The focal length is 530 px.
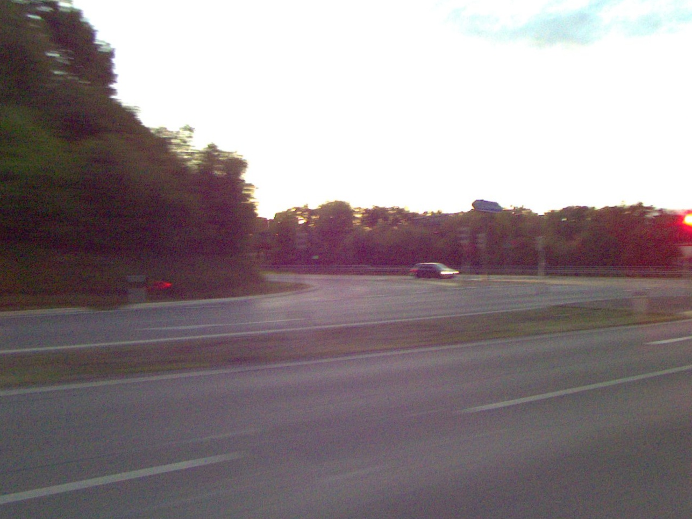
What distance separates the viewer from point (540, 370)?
26.9ft

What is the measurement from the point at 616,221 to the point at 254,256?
149ft

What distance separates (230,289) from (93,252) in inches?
275

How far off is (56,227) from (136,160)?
415 cm

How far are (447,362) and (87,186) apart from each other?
1917 cm

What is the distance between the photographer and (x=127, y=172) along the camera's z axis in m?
23.0

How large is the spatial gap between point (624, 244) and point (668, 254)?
4.71m

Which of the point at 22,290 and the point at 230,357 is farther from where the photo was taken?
the point at 22,290

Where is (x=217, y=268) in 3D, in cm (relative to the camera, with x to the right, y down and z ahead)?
(-685, 44, 2823)

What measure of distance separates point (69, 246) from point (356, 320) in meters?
13.9

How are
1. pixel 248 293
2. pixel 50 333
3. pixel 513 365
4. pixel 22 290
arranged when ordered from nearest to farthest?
pixel 513 365 < pixel 50 333 < pixel 22 290 < pixel 248 293

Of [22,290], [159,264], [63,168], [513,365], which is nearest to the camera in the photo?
[513,365]

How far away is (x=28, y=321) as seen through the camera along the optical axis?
1447 cm

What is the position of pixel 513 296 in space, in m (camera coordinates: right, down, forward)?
(7.81, 1.65, 24.79)

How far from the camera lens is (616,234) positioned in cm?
6094

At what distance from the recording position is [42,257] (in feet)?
67.8

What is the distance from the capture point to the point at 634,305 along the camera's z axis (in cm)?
1898

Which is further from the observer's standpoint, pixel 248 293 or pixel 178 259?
pixel 248 293

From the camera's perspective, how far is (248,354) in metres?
10.4

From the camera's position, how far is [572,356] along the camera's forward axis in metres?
9.54

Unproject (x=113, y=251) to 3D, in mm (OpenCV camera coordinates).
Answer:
(-10246, -340, 23342)

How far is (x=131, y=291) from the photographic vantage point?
22.1 meters

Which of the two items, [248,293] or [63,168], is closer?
[63,168]
